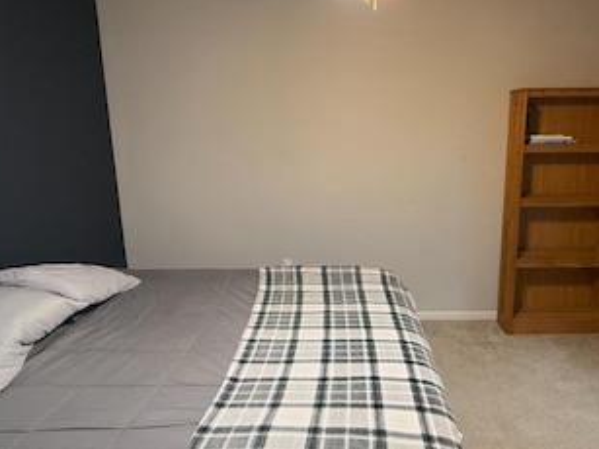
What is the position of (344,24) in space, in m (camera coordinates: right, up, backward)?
(0.33, 1.31, -3.41)

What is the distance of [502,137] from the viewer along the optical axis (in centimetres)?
344

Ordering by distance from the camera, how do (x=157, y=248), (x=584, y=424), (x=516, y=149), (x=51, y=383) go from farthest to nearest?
(x=157, y=248), (x=516, y=149), (x=584, y=424), (x=51, y=383)

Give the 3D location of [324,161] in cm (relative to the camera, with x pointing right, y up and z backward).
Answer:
(21, 44, -360)

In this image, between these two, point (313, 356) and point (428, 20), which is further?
point (428, 20)

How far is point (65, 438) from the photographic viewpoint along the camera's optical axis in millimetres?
1413

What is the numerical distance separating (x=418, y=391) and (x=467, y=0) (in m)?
2.76

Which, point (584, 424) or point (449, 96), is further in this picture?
point (449, 96)

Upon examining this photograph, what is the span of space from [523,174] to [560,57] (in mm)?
818

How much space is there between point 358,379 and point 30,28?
2.52m

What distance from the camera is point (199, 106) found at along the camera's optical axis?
11.9ft

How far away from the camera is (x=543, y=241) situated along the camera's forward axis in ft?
11.3

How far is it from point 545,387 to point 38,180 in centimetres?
294

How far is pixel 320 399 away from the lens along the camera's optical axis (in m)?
1.51

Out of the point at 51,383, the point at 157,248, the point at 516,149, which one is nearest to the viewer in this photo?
the point at 51,383

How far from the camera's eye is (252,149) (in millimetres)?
3643

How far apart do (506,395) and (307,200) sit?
1.85 meters

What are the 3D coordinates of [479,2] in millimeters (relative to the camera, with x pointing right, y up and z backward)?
(1198, 1445, -3292)

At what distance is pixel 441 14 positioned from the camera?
10.9 ft

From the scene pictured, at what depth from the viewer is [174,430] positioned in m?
1.41

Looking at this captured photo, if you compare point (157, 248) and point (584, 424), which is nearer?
point (584, 424)

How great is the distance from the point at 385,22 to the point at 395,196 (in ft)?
3.78

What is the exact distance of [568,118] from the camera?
129 inches
